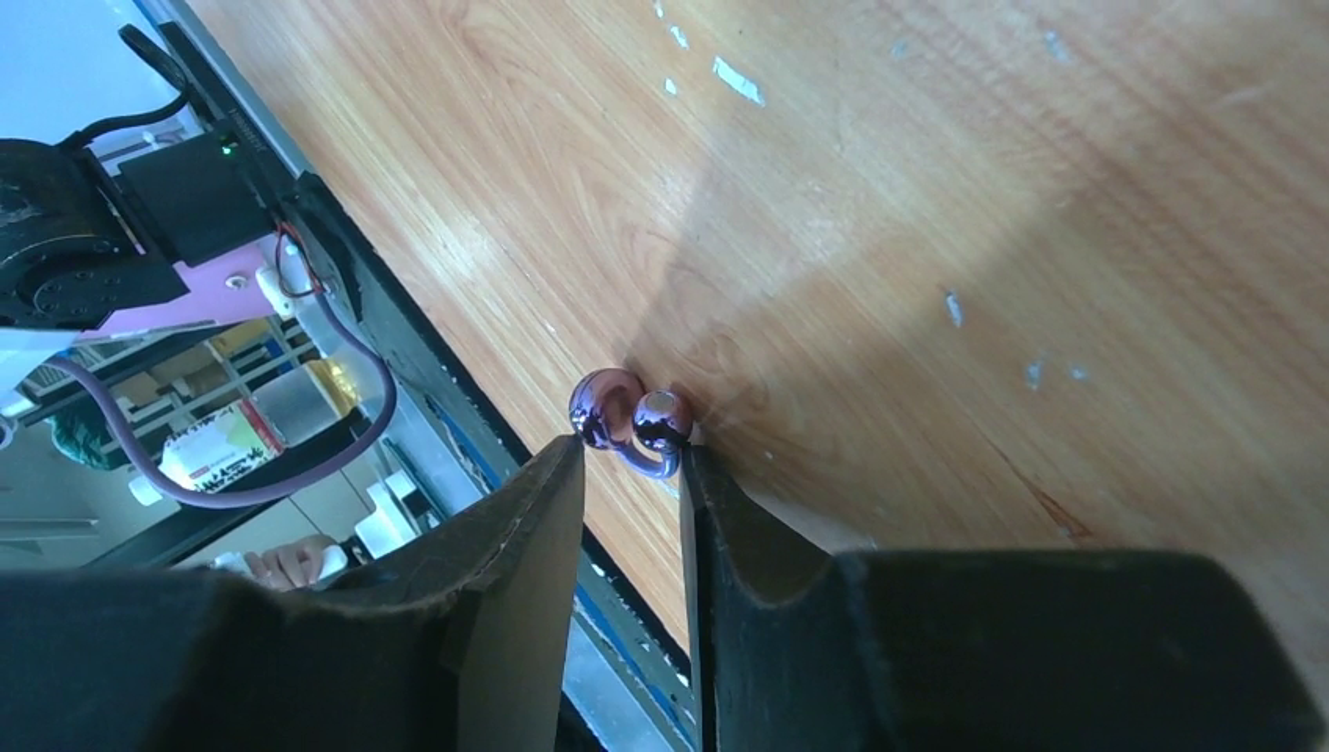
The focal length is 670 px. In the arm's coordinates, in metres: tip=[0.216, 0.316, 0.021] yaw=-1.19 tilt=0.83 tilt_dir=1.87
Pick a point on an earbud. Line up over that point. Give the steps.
Earbud: at (616, 414)
Spot straight below the gripper: (635, 449)
Error right in the image ≈ -0.008 m
Error up in the image ≈ 0.003 m
Image right, in the arm's axes = (cos(yaw), sin(yaw)) = (cos(-1.19), sin(-1.19)) = (0.372, -0.928)
Image up, in the arm's axes = (-sin(yaw), cos(yaw)) = (0.928, 0.372)
Move = error right × image right + error up × image up = -0.008 × (0.372, -0.928) + 0.003 × (0.928, 0.372) = (0.000, 0.009) m
Target = tip + move = (0.216, 0.316) + (0.000, 0.009) = (0.216, 0.325) m
Distance to move = √(0.000² + 0.009²) = 0.009 m
Lined up before the move (within 0.02 m)? 0.009 < 0.02, so yes
